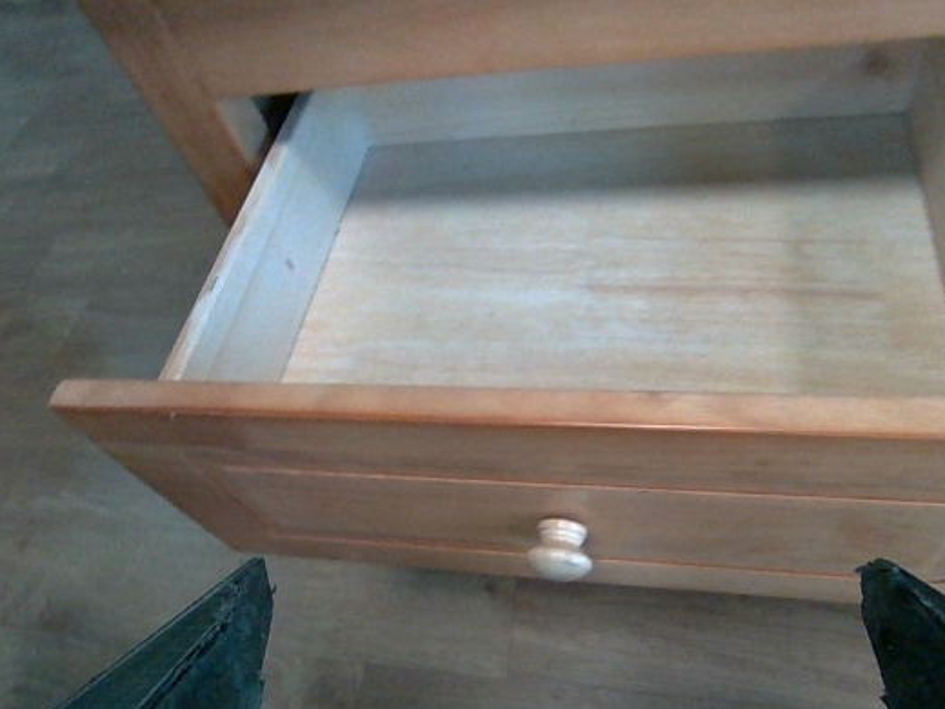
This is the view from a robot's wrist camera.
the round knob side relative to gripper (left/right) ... Right.
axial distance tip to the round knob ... 5.3 inches.
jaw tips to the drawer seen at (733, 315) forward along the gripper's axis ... 10.5 inches.
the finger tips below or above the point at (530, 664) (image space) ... Above.
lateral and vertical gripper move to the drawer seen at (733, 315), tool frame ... Right by 4.4 inches, then down by 2.7 inches.
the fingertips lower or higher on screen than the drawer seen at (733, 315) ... Lower.
